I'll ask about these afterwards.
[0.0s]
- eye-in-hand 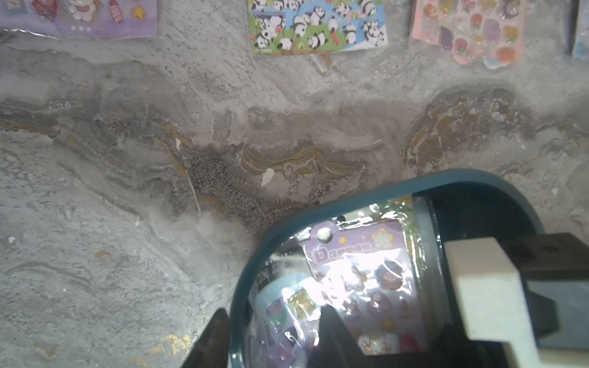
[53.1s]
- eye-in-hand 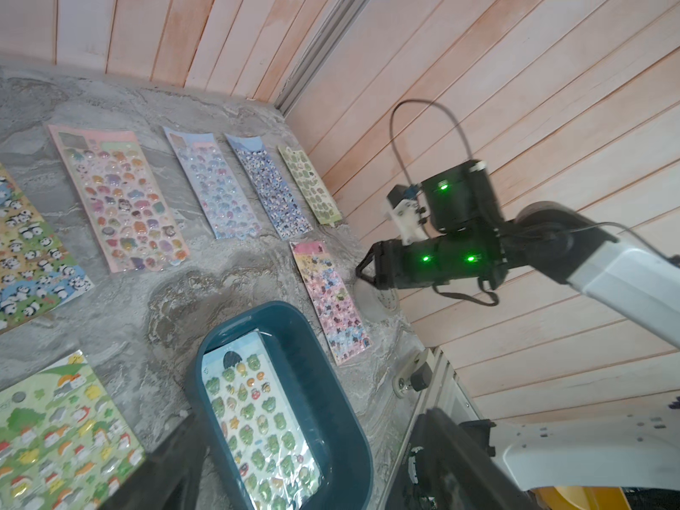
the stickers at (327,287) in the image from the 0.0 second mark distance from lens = 16.0 cm
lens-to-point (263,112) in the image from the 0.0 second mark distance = 16.8 cm
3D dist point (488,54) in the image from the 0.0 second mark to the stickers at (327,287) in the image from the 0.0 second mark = 20.0 cm
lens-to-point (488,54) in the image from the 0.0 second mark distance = 20.0 cm
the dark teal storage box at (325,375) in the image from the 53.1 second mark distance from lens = 37.2 cm
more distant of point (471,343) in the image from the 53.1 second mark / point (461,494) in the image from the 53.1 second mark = point (471,343) in the image from the 53.1 second mark
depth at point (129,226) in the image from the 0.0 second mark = 15.3 cm
